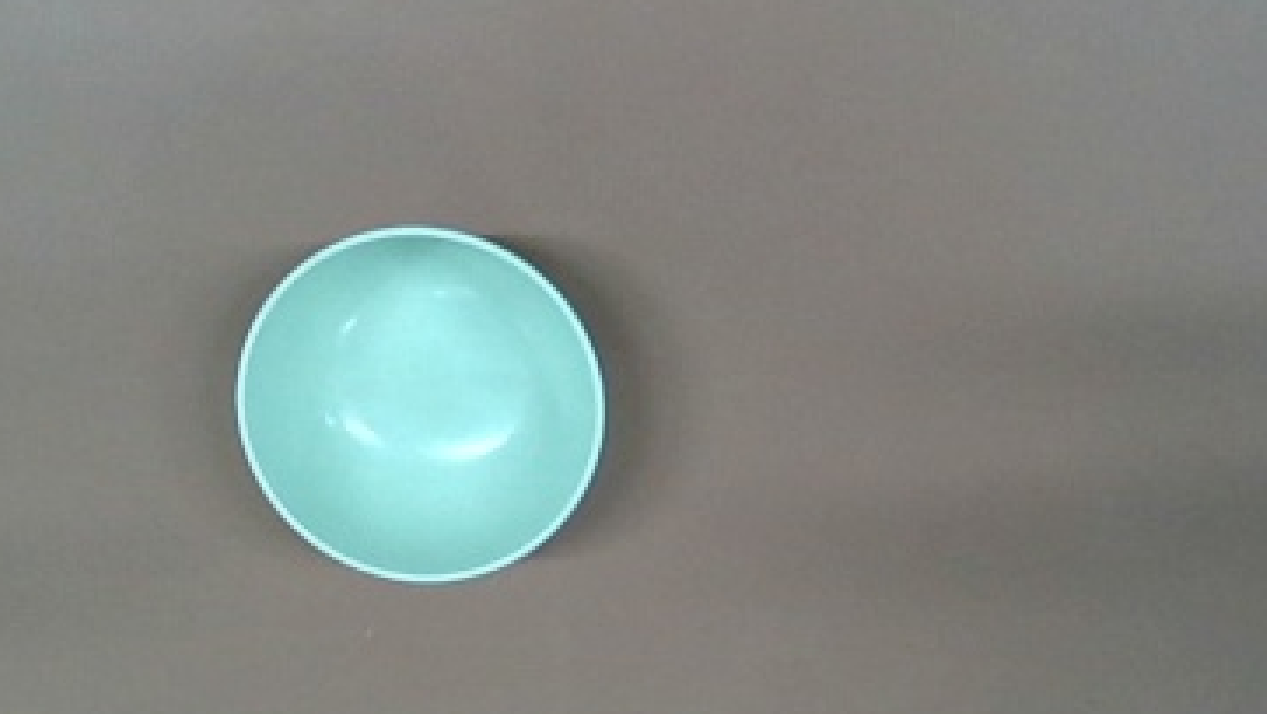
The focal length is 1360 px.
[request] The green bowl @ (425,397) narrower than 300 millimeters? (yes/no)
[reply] yes
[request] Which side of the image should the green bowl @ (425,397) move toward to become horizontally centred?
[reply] right
